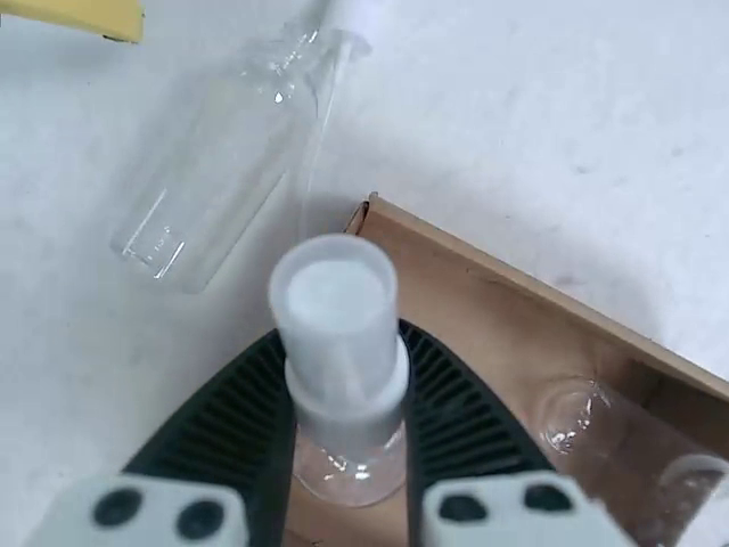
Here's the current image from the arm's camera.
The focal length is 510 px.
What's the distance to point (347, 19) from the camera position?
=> 23.8 cm
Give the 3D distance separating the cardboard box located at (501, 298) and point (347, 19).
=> 14.6 cm
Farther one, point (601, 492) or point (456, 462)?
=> Point (601, 492)
